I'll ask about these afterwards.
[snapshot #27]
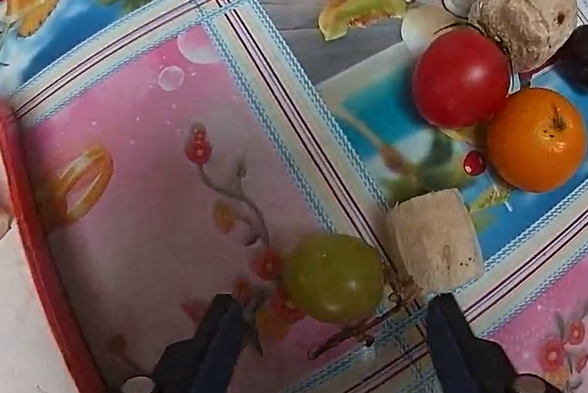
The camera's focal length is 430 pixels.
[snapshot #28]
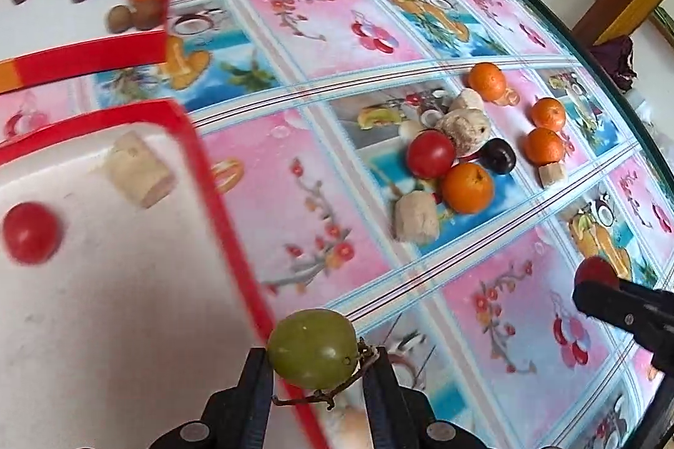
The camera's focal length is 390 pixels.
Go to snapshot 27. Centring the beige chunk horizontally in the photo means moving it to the left.
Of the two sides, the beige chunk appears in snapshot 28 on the left.
